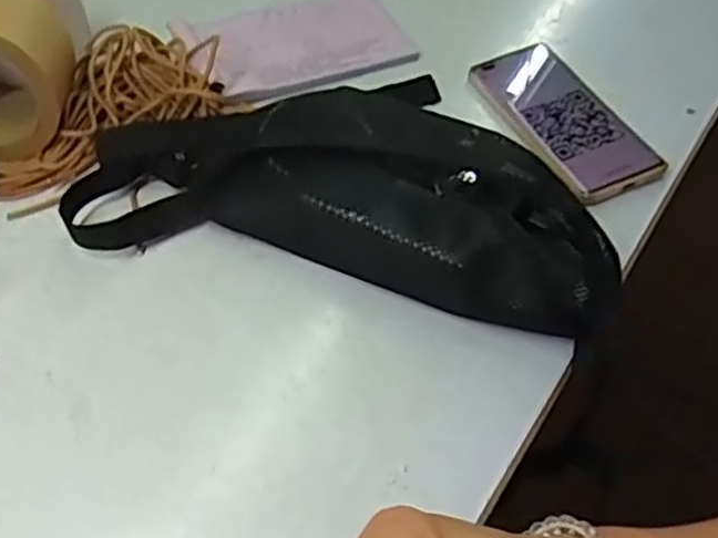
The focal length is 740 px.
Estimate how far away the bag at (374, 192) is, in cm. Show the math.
Opposite edges: (76, 180), (621, 281)
Physical span parallel to the image plane: about 38.2 cm
Apparent span = sqrt((621 - 76)^2 + (281 - 180)^2) = 554 px
Distance from the camera = focal length * physical span / apparent span = 740 * 38.2 / 554 = 51.0 cm
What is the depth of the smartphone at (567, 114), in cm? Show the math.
Opposite edges: (497, 57), (632, 189)
Physical span parallel to the image plane: about 15.0 cm
Apparent span = sqrt((632 - 497)^2 + (189 - 57)^2) = 189 px
Distance from the camera = focal length * physical span / apparent span = 740 * 15.0 / 189 = 58.7 cm
